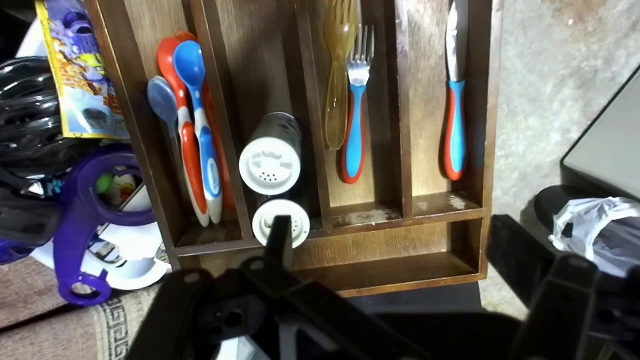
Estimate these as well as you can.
The cutlery tray at (380, 248) appears at a camera distance of 378 mm.
Depth-wise, of pixel (24, 65) and pixel (236, 135), the nearer is pixel (236, 135).
The estimated depth of pixel (299, 324) from the camera is 90 mm.
For pixel (45, 236) versus pixel (539, 36), the deeper object is pixel (539, 36).
